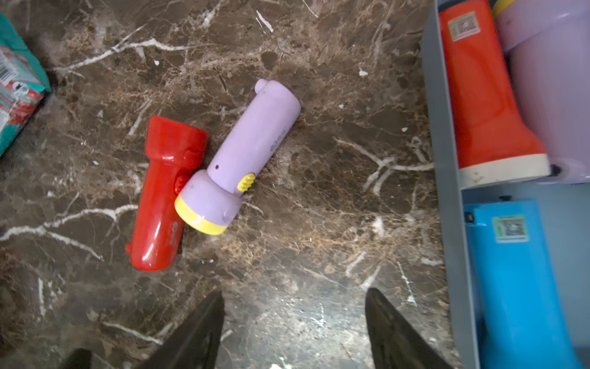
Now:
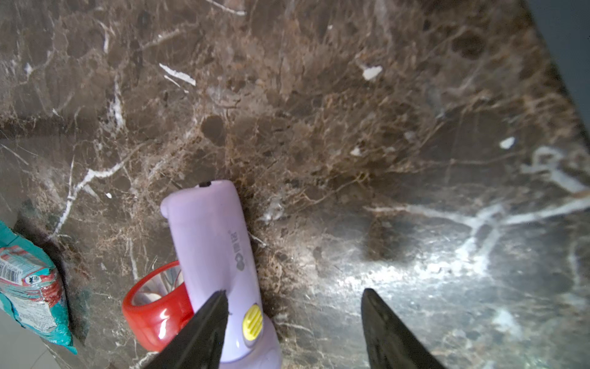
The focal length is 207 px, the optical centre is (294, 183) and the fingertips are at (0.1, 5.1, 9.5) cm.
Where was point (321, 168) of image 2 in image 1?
[320, 107]
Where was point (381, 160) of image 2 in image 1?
[351, 115]
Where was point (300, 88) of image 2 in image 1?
[328, 63]
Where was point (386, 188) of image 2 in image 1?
[348, 130]
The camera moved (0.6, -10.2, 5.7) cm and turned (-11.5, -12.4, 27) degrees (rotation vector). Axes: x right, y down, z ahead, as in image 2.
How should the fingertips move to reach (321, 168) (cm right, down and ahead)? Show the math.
Match in image 1: (320, 107)
Lens distortion: small
Without the rotation = (320, 107) rotated by (11.5, 12.4, -27) degrees = (317, 38)
Parallax in y = 38 - 168 = -130 px
Pixels from centre = 38 - 183 = -145 px
Depth = (focal length * move down - pixels from centre * move ahead) / parallax = (207 * (-10.2) - (-145) * 5.7) / (-130) = (-2111.4 - (-826.5)) / (-130) = -1284.9 / (-130) = 9.9 cm
Right of the camera = (x - centre x) * depth / focal length = (321 - 294) * 9.9 / 207 = 1.3 cm
Down from the camera = (y - centre y) * depth / focal length = (168 - 183) * 9.9 / 207 = -0.7 cm
From the fingertips = (right, down, depth) - fingertips = (1.3, -0.7, 9.9) - (0.1, 5.1, 9.5) = (1.2, -5.8, 0.4) cm
Would closing now pinch that exact spot? no
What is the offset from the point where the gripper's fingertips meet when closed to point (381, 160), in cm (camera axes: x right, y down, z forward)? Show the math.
Match in image 1: (351, 115)
Lens distortion: small
Without the rotation = (351, 115) rotated by (11.5, 12.4, -27) degrees = (354, 25)
Parallax in y = 25 - 160 = -135 px
Pixels from centre = 25 - 183 = -158 px
Depth = (focal length * move down - pixels from centre * move ahead) / parallax = (207 * (-10.2) - (-158) * 5.7) / (-135) = (-2111.4 - (-900.6)) / (-135) = -1210.8 / (-135) = 9.0 cm
Right of the camera = (x - centre x) * depth / focal length = (381 - 294) * 9.0 / 207 = 3.8 cm
Down from the camera = (y - centre y) * depth / focal length = (160 - 183) * 9.0 / 207 = -1.0 cm
From the fingertips = (right, down, depth) - fingertips = (3.8, -1.0, 9.0) - (0.1, 5.1, 9.5) = (3.7, -6.1, -0.5) cm
Would closing now pinch that exact spot? no
